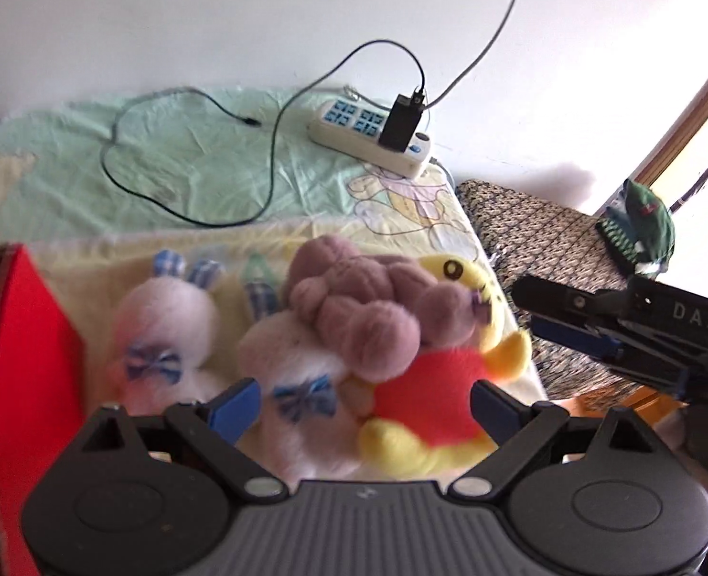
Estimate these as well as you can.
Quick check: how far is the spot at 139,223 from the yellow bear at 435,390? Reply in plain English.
Around 31.1 cm, point to point.

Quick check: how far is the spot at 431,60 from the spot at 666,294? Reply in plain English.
Around 58.9 cm, point to point.

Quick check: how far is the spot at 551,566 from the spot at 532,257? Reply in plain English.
Around 72.9 cm, point to point.

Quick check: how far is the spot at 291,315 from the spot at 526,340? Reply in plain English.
Around 16.3 cm, point to point.

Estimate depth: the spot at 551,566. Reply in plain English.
It's 3.5 cm away.

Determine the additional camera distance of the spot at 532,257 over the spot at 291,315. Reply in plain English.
The spot at 532,257 is 44.2 cm farther back.

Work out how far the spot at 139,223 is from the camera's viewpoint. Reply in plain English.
The spot at 139,223 sits about 30.6 cm away.

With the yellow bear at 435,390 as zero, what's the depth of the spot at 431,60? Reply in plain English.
It's 29.4 cm deeper.

